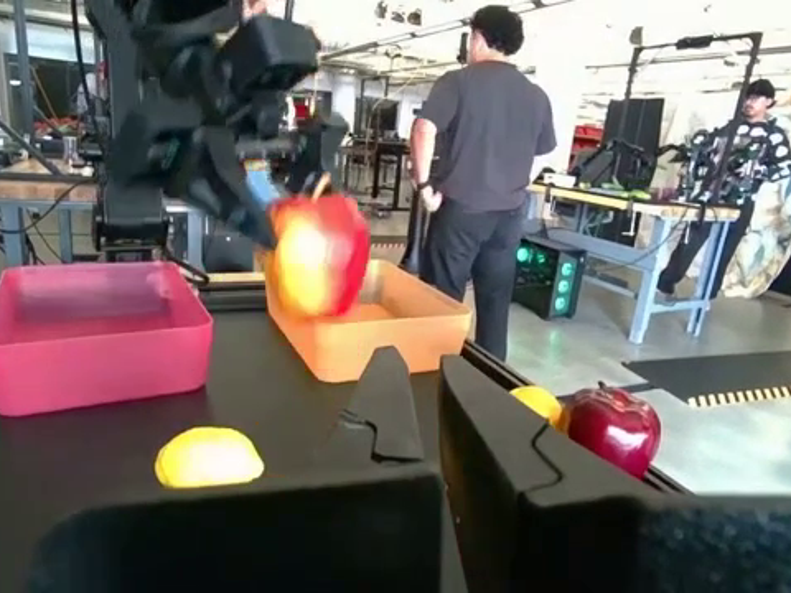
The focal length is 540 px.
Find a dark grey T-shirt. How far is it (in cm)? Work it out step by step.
Location: (488, 109)
Edges: (475, 65), (504, 207)
Apparent size = √((504 - 475)² + (207 - 65)²) = 145 px
Actual size ≈ 48.9 cm
Depth = focal length · actual size / apparent size = 540 · 48.9 / 145 = 182.1 cm
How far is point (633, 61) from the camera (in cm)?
444.5
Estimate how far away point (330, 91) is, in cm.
481.0
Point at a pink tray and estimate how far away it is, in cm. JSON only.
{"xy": [93, 338], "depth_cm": 44.1}
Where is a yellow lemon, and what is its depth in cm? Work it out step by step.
Location: (210, 458)
Edges: (158, 460), (258, 453)
Apparent size = √((258 - 158)² + (460 - 453)²) = 100 px
Actual size ≈ 6.5 cm
Depth = focal length · actual size / apparent size = 540 · 6.5 / 100 = 35.1 cm
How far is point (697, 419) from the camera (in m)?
2.436
